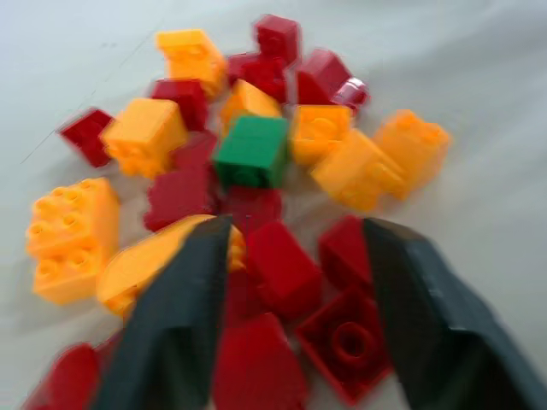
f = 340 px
Please tell me the depth of the spot at (x=201, y=146) as seen from the camera. (Unit: cm) Tell me briefly. Answer: The spot at (x=201, y=146) is at a depth of 18.9 cm.
Which sits further from the lens, the spot at (x=192, y=251) or the spot at (x=200, y=114)? Use a full sentence. Answer: Between the spot at (x=200, y=114) and the spot at (x=192, y=251), the more distant from the lens is the spot at (x=200, y=114).
So how far is the spot at (x=108, y=191) from the spot at (x=200, y=114) (cm)? Use a full sentence. Answer: The segment joining the spot at (x=108, y=191) and the spot at (x=200, y=114) has a length of 7.4 cm.
So how far is the spot at (x=192, y=251) from the spot at (x=330, y=233) (cm)? Use a full sentence. Answer: The actual distance between the spot at (x=192, y=251) and the spot at (x=330, y=233) is close to 7.0 cm.
Give the depth of the spot at (x=438, y=164) relative to the camera. (Unit: cm) Use a full sentence. Answer: Measured from the camera, the spot at (x=438, y=164) is 17.1 cm away.
Are the camera and the spot at (x=330, y=233) more than 30 cm apart? Answer: No
